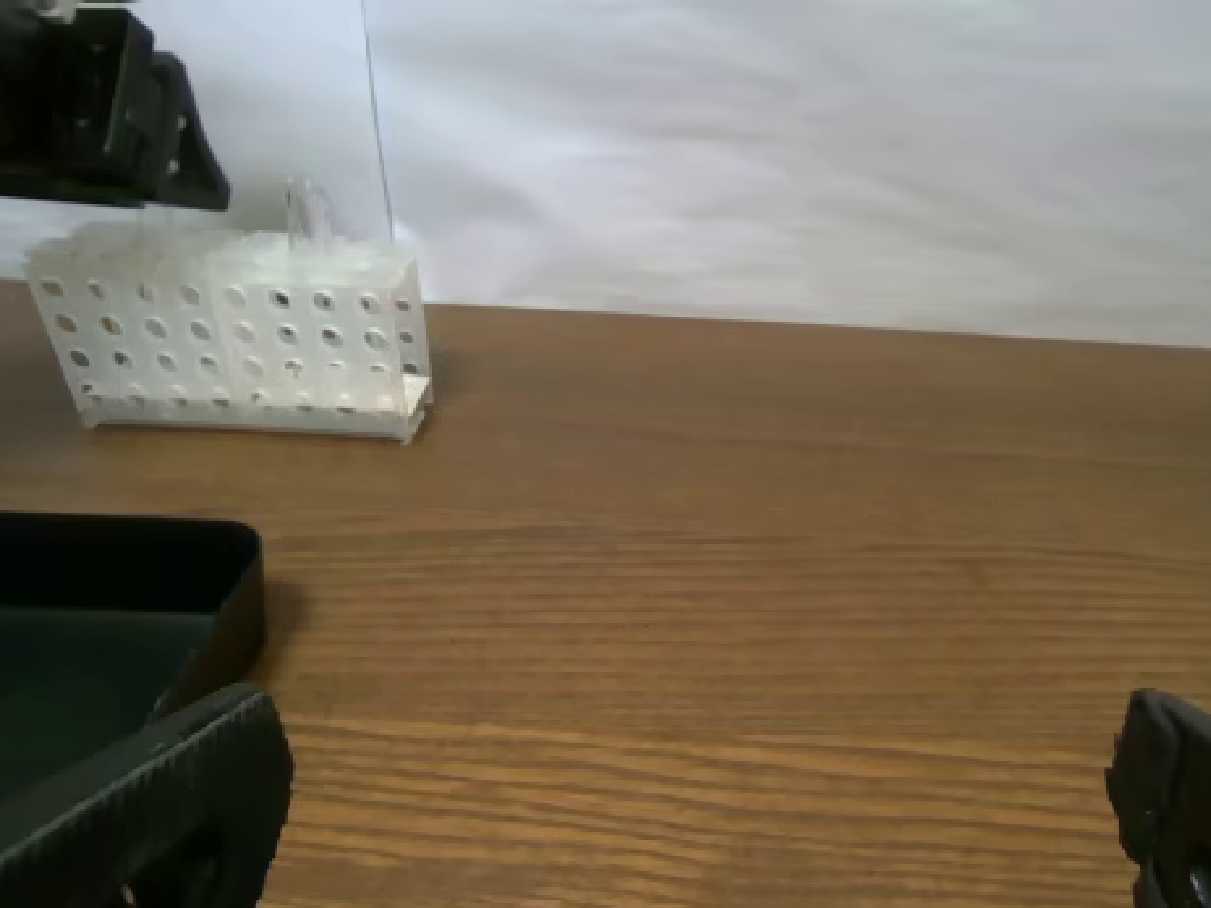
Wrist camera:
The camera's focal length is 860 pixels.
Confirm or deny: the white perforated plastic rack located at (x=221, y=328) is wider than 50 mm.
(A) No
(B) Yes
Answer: B
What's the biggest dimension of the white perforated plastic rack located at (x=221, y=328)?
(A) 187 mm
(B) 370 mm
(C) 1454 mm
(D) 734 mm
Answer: A
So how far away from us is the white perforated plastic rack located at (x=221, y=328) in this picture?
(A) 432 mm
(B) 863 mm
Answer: A
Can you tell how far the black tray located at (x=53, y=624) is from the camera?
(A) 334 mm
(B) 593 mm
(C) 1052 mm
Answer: A
